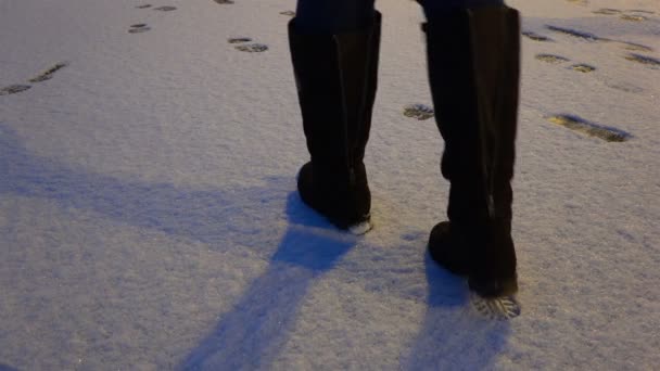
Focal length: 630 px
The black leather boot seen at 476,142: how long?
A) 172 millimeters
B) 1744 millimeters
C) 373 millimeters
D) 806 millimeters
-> C
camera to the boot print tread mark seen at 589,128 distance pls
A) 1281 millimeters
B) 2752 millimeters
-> A
